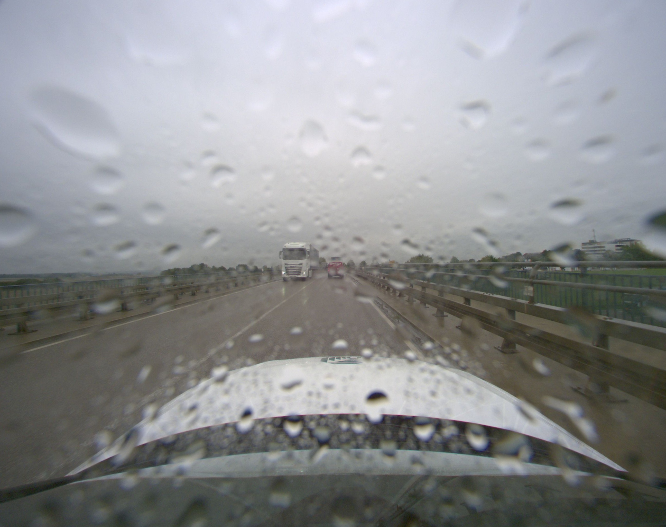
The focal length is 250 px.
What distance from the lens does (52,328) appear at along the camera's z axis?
599cm

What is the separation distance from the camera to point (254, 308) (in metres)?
8.68

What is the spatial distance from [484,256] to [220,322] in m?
82.4

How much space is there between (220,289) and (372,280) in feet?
33.9

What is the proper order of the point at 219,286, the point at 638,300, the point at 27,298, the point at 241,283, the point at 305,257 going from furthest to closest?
the point at 305,257 > the point at 241,283 > the point at 219,286 > the point at 27,298 > the point at 638,300

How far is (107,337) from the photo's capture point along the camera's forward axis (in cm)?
534

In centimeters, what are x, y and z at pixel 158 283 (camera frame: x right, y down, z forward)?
(-714, 86, 994)

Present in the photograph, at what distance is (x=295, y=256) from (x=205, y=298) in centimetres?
1378

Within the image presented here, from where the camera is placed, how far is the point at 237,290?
51.1 ft

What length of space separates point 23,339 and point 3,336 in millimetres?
694

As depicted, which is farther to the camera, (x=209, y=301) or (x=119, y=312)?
(x=209, y=301)

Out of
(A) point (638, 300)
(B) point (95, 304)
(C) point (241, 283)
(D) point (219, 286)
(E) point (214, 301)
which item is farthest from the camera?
(C) point (241, 283)

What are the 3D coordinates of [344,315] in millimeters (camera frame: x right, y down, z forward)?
(209, 1510, 7187)

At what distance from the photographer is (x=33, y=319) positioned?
221 inches

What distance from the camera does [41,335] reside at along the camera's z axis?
5.41 m

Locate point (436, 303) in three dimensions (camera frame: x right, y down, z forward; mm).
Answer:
(2393, 992, 6020)

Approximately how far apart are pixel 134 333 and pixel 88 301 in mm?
2713

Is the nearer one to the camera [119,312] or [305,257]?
[119,312]

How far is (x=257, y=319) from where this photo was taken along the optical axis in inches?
271

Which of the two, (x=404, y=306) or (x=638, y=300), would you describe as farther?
(x=404, y=306)

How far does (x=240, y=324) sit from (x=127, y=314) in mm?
4188

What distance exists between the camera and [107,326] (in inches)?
255

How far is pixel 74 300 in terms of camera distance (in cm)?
647
